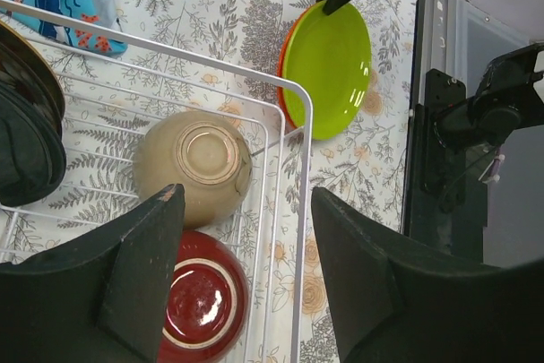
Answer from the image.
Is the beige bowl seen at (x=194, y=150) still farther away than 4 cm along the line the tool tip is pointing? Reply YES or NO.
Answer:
YES
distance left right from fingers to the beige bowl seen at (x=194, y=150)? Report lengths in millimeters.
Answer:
Something like 44 mm to the left.
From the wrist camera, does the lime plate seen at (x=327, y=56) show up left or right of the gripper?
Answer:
Easy: right.
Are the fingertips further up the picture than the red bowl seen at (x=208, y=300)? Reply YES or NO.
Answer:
YES.
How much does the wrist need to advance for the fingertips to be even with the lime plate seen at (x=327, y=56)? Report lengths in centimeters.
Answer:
Still 26.0 cm.
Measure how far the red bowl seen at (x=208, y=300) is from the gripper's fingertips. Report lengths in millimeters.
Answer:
Approximately 136 mm.
